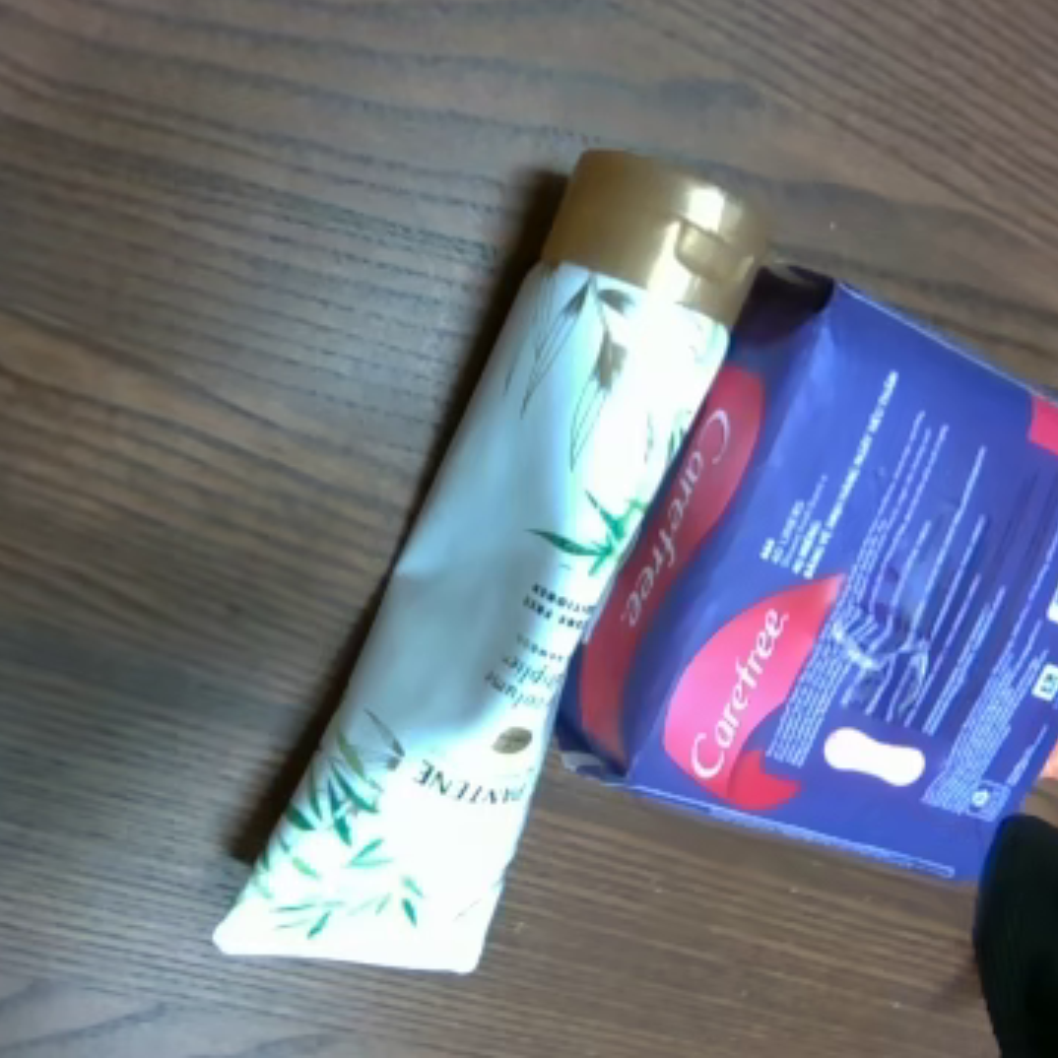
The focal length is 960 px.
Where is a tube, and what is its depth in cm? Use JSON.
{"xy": [376, 885], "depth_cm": 23.3}
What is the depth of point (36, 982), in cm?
24.9
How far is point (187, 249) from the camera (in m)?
0.221
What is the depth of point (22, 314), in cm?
21.6
